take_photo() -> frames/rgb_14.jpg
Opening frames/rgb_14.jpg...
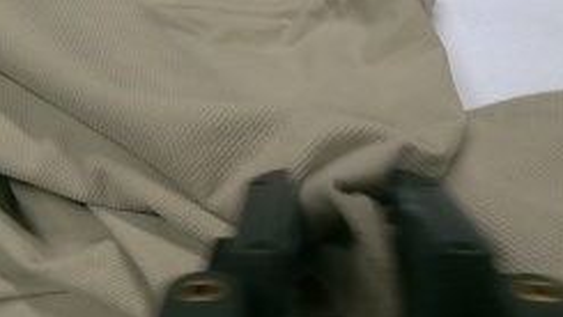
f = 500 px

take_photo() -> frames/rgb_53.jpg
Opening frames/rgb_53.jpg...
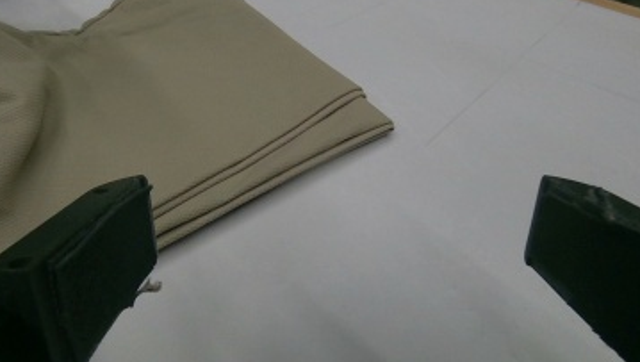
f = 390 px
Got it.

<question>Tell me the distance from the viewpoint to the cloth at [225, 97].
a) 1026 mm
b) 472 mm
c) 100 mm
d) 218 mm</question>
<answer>d</answer>
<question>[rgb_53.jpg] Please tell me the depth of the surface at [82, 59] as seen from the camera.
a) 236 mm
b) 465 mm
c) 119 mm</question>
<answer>a</answer>
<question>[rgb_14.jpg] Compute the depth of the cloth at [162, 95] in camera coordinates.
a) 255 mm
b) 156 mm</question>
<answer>b</answer>
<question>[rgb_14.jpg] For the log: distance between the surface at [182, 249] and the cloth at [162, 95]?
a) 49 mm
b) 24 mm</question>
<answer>a</answer>
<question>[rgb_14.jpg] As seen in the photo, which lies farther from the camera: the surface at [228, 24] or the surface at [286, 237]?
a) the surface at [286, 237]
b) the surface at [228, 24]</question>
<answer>b</answer>
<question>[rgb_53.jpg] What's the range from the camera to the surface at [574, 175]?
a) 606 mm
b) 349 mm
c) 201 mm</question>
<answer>c</answer>
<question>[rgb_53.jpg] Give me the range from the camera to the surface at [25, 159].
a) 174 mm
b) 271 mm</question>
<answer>a</answer>
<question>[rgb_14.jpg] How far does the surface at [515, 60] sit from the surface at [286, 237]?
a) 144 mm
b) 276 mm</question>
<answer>a</answer>
